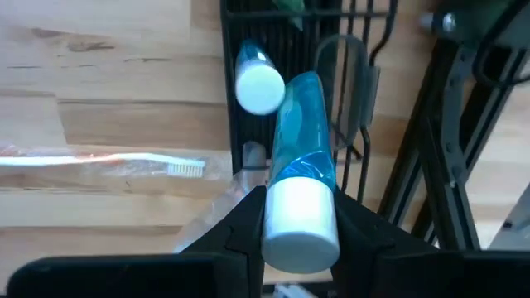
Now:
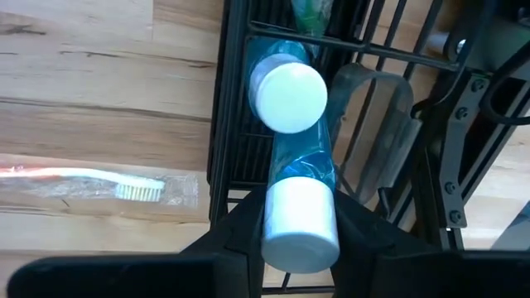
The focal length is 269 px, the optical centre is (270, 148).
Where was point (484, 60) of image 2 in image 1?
[470, 31]
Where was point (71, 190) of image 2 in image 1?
[132, 172]
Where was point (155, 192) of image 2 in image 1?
[198, 170]
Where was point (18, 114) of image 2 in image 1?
[94, 112]
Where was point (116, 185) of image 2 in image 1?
[167, 165]
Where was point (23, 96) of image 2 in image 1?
[98, 97]
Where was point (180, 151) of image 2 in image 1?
[217, 134]
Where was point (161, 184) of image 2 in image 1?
[203, 162]
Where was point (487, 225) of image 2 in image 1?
[502, 191]
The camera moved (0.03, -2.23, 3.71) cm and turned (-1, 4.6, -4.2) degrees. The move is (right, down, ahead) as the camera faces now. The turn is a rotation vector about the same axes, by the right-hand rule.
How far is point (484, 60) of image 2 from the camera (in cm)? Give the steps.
Match in image 1: (470, 31)
Lens distortion: small
Corrected for the turn = (470, 31) rotated by (1, -4.6, 4.2) degrees = (447, 46)
Parallax in x = 447 − 484 = -37 px
Pixels from centre = 447 − 270 = 177 px
Depth = (focal length × move right − pixels from centre × move ahead) / parallax = (269 × 0.03 − 177 × 3.71) / (-37) = (8.07 − 656.67) / (-37) = -648.6 / (-37) = 17.5 cm
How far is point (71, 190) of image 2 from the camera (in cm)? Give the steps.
Match in image 1: (132, 172)
Lens distortion: small
Corrected for the turn = (132, 172) rotated by (1, -4.6, 4.2) degrees = (102, 157)
Parallax in y = 157 − 190 = -33 px
Pixels from centre = 157 − 148 = 9 px
Depth = (focal length × move down − pixels from centre × move ahead) / parallax = (269 × (-2.23) − 9 × 3.71) / (-33) = (-599.87 − 33.39) / (-33) = -633.26 / (-33) = 19.2 cm
